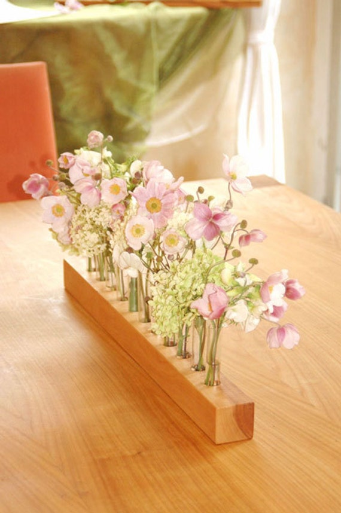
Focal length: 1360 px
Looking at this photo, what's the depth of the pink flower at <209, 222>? about 1627 mm
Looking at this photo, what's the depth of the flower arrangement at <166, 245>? about 1665 mm
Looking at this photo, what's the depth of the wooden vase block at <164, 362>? about 1729 mm
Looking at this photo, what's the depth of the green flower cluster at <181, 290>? about 1629 mm
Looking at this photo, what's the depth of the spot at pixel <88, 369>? about 1811 mm
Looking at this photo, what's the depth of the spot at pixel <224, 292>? about 1564 mm
